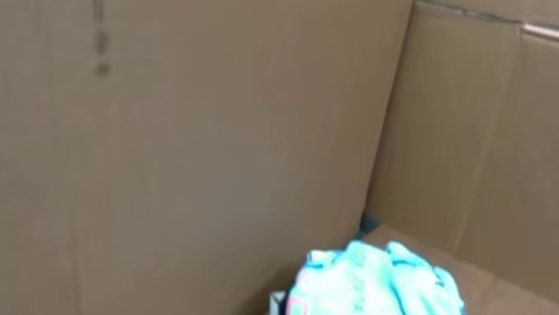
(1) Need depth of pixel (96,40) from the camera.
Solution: roughly 45.8 centimetres
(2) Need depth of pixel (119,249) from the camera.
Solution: roughly 58.3 centimetres
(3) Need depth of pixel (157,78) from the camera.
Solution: roughly 53.0 centimetres
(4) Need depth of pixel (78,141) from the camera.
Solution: roughly 48.3 centimetres
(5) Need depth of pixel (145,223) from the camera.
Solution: roughly 59.9 centimetres
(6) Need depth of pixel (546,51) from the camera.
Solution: roughly 83.5 centimetres
